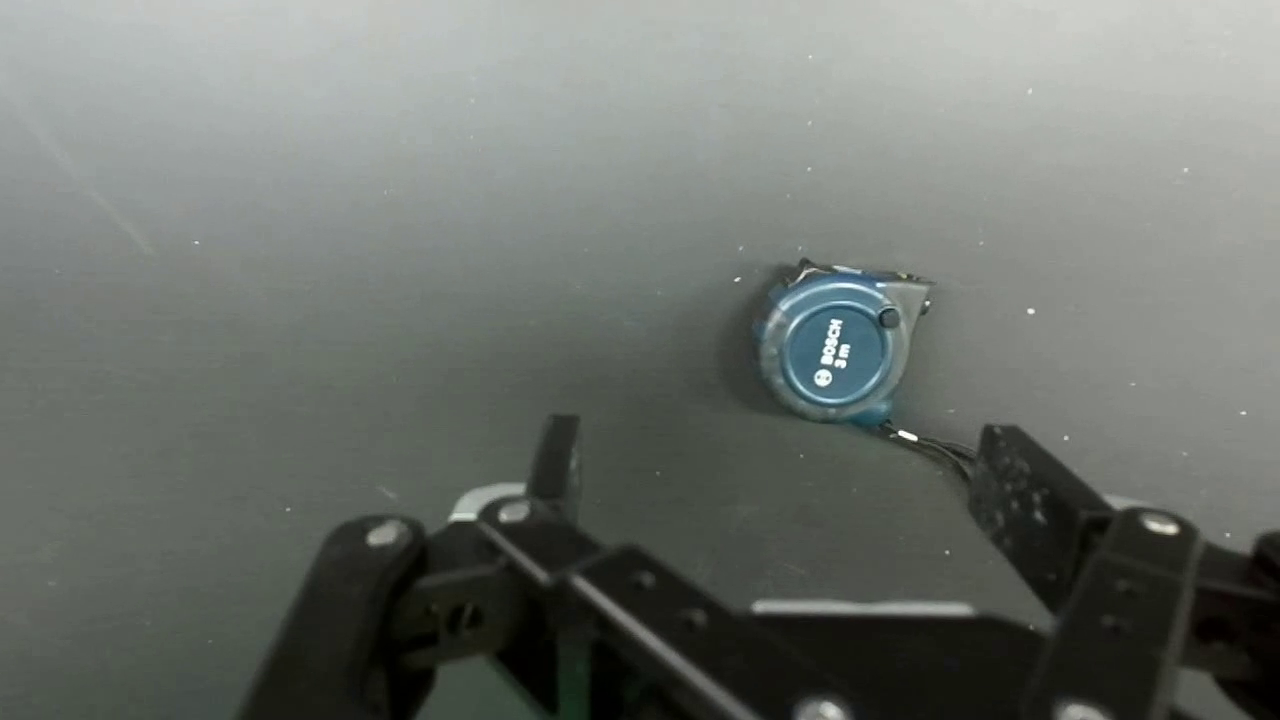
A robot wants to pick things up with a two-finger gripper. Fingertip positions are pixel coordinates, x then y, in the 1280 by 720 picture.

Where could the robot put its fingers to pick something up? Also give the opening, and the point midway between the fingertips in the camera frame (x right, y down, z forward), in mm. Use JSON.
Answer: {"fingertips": [[749, 384], [937, 261]], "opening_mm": 90, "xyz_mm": [81, -16, 302]}

